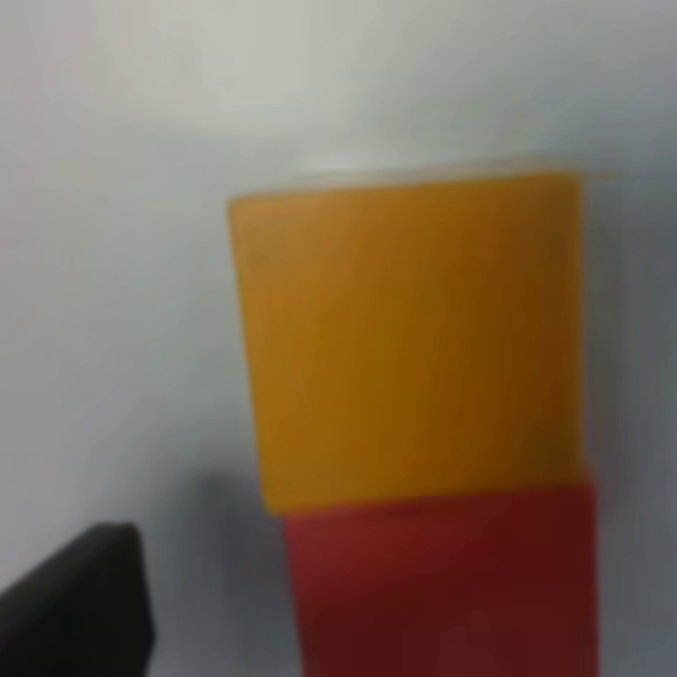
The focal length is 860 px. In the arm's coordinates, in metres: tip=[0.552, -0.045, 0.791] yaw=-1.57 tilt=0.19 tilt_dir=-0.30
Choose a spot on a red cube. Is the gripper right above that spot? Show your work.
Red cube: at (444, 578)
Spot straight below the gripper: (442, 553)
Gap right in the picture ≈ 0.000 m
Gap up in the picture ≈ -0.001 m
Picture right, in the arm's axes = (cos(yaw), sin(yaw)) = (cos(-1.57), sin(-1.57)) = (0.001, -1.000)
Picture up, in the arm's axes = (-sin(yaw), cos(yaw)) = (1.000, 0.001)
Move = gap right × picture right + gap up × picture up = 0.000 × (0.001, -1.000) + (-0.001) × (1.000, 0.001) = (-0.001, 0.000) m
New position = tip + move = (0.552, -0.045) + (-0.001, 0.000) = (0.551, -0.045) m
Distance to move = √((-0.001)² + 0.000²) = 0.001 m
Lined up (within 0.02 m)? 0.001 < 0.02, so yes
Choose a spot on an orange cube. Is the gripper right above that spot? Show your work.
Orange cube: at (415, 339)
Spot straight below the gripper: (442, 553)
Gap right in the picture ≈ -0.005 m
Gap up in the picture ≈ 0.032 m
Picture right, in the arm's axes = (cos(yaw), sin(yaw)) = (cos(-1.57), sin(-1.57)) = (0.001, -1.000)
Picture up, in the arm's axes = (-sin(yaw), cos(yaw)) = (1.000, 0.001)
Move = gap right × picture right + gap up × picture up = -0.005 × (0.001, -1.000) + 0.032 × (1.000, 0.001) = (0.032, 0.005) m
New position = tip + move = (0.552, -0.045) + (0.032, 0.005) = (0.584, -0.040) m
Distance to move = √(0.032² + 0.005²) = 0.032 m
Lined up (within 0.02 m)? 0.032 ≥ 0.02, so no
